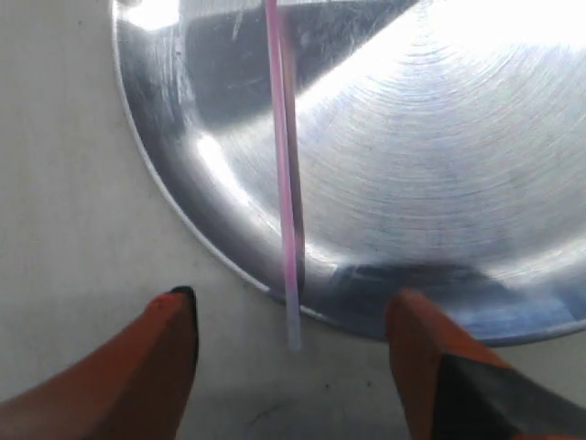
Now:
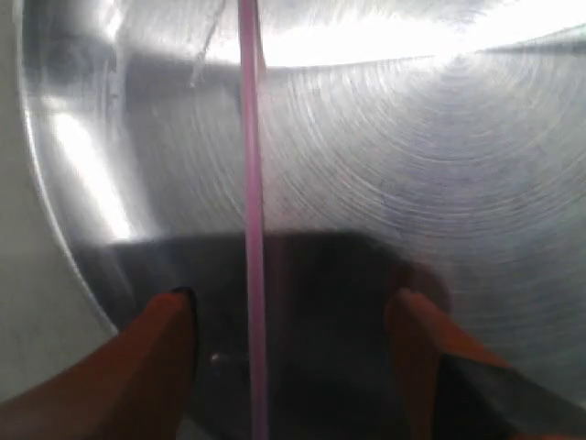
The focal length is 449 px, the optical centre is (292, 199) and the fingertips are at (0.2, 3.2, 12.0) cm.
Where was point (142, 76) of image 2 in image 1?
[197, 35]
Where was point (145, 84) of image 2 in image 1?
[199, 42]
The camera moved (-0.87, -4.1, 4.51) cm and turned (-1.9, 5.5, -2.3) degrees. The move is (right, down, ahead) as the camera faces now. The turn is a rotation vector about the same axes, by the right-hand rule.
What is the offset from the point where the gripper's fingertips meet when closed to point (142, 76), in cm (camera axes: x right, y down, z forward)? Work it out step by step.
Match in image 1: (197, 35)
Lens distortion: small
Without the rotation = (197, 35) rotated by (1.9, -5.5, 2.3) degrees = (157, 9)
Shift in y = 9 - 76 = -67 px
Pixels from centre = 9 - 199 = -190 px
Depth = (focal length * move down - pixels from centre * move ahead) / shift = (449 * (-4.1) - (-190) * 4.51) / (-67) = (-1840.9 - (-856.9)) / (-67) = -984 / (-67) = 14.7 cm
Right of the camera = (x - centre x) * depth / focal length = (142 - 292) * 14.7 / 449 = -4.9 cm
Down from the camera = (y - centre y) * depth / focal length = (76 - 199) * 14.7 / 449 = -4.0 cm
Offset = (right, down, depth) - fingertips = (-4.9, -4.0, 14.7) - (0.2, 3.2, 12.0) = (-5.1, -7.2, 2.7) cm
Would closing now pinch that exact spot? no
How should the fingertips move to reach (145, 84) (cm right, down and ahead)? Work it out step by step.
Match in image 1: (199, 42)
Lens distortion: small
Without the rotation = (199, 42) rotated by (1.9, -5.5, 2.3) degrees = (159, 16)
Shift in y = 16 - 84 = -68 px
Pixels from centre = 16 - 199 = -183 px
Depth = (focal length * move down - pixels from centre * move ahead) / shift = (449 * (-4.1) - (-183) * 4.51) / (-68) = (-1840.9 - (-825.33)) / (-68) = -1015.57 / (-68) = 14.9 cm
Right of the camera = (x - centre x) * depth / focal length = (145 - 292) * 14.9 / 449 = -4.9 cm
Down from the camera = (y - centre y) * depth / focal length = (84 - 199) * 14.9 / 449 = -3.8 cm
Offset = (right, down, depth) - fingertips = (-4.9, -3.8, 14.9) - (0.2, 3.2, 12.0) = (-5.1, -7.0, 2.9) cm
Would closing now pinch that exact spot? no
